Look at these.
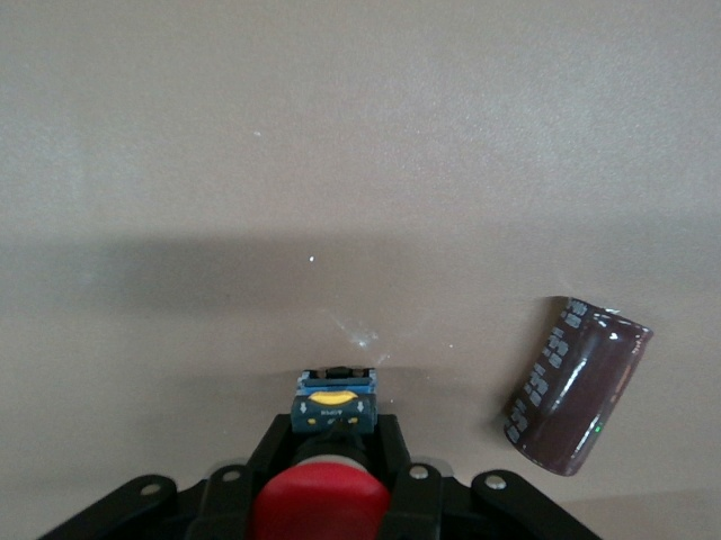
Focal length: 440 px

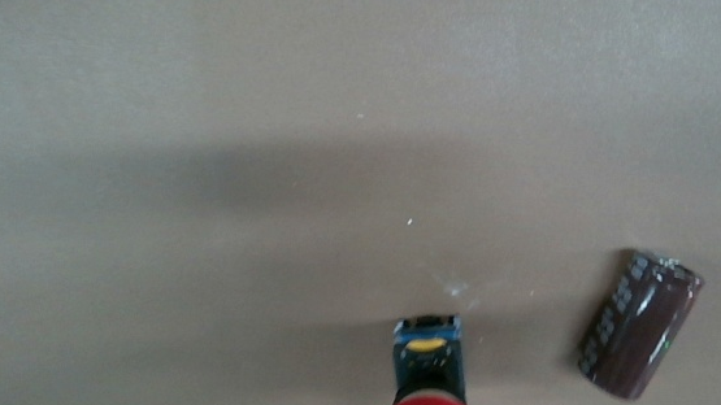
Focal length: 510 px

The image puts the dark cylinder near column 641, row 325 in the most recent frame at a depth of 21 cm.
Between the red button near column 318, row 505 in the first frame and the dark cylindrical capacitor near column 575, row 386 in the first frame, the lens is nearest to the red button.
